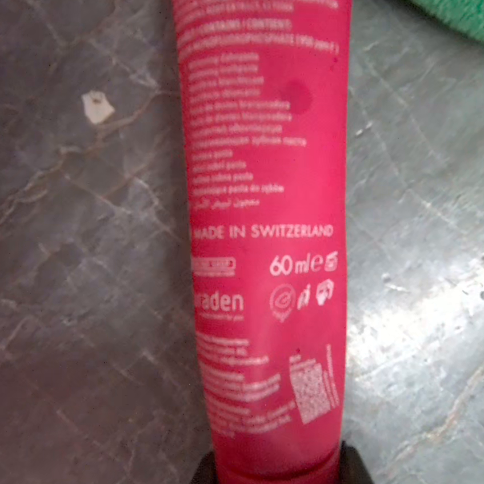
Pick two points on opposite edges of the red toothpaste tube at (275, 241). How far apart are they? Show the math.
Physical size ≈ 3.3 cm
Edge pixels: (191, 249), (345, 236)
Size in pixels = √((345 − 191)² + (249 − 236)²) = 155 px
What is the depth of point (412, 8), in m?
0.096
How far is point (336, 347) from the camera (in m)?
0.086
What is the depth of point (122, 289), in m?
0.098
